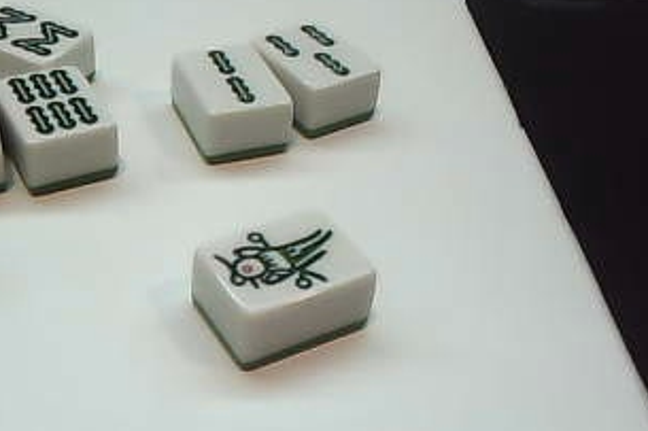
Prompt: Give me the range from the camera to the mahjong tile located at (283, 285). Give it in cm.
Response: 26.3

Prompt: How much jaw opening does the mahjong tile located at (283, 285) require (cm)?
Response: 4.7

